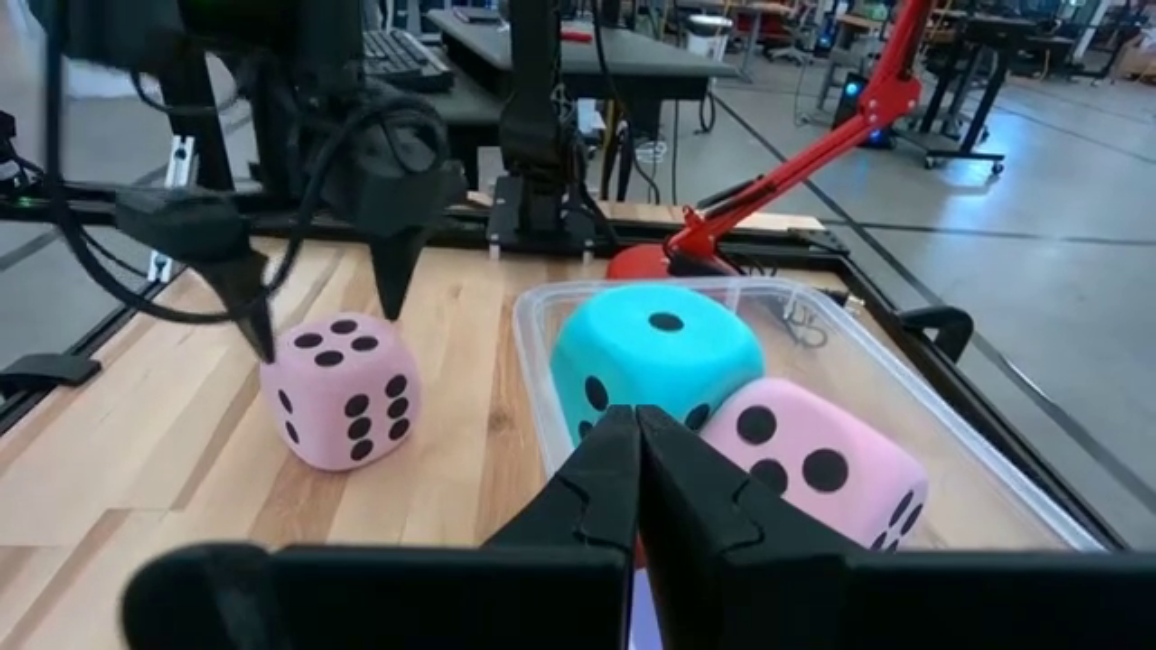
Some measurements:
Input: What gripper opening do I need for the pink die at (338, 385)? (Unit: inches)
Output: 3.6
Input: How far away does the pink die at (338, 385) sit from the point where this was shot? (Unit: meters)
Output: 0.353
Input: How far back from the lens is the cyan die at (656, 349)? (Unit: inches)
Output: 10.3
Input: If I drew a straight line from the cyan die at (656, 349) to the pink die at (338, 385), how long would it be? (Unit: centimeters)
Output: 20.2
